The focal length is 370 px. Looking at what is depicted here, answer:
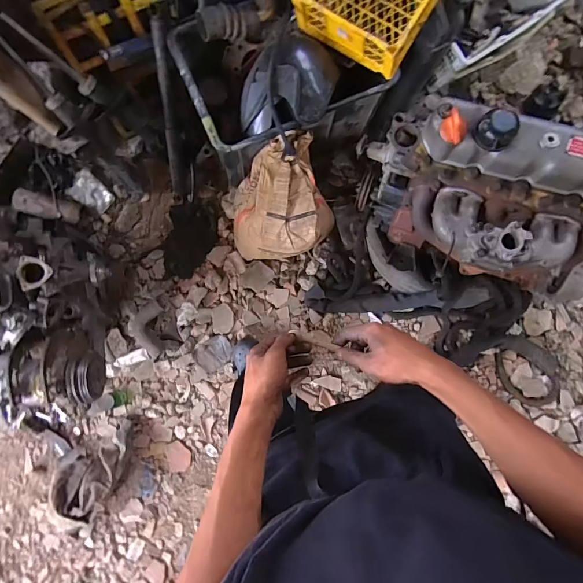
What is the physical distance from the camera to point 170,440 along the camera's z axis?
4.625 feet

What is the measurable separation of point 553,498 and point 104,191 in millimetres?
1546

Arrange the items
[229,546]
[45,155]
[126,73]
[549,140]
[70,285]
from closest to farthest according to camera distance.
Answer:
[229,546] → [549,140] → [70,285] → [126,73] → [45,155]

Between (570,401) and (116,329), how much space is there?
1.72 metres

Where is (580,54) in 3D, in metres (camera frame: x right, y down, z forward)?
(1.065, -0.872, 1.364)

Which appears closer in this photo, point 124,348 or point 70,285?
point 70,285

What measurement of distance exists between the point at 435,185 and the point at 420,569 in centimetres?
80.6

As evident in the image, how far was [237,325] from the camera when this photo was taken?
142.5cm

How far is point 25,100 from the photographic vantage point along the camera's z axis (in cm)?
102.5

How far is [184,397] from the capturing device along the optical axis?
4.661 ft

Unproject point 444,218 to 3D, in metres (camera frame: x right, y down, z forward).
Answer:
(0.360, -0.171, 0.872)

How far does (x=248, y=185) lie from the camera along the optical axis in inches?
47.46

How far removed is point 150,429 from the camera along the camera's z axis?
1.42 metres

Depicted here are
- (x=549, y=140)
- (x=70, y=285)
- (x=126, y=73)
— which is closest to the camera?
(x=549, y=140)

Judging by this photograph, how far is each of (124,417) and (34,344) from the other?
57.6cm

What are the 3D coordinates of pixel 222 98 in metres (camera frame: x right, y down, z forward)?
(-0.236, -0.659, 1.267)

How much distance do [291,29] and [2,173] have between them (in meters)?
1.07

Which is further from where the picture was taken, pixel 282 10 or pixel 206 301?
pixel 206 301

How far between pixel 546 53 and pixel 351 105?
0.87m

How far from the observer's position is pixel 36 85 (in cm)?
103.6

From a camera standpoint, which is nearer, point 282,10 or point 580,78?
point 282,10

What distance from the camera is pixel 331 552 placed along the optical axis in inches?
11.11

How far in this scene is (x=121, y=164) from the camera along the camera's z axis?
1327 mm
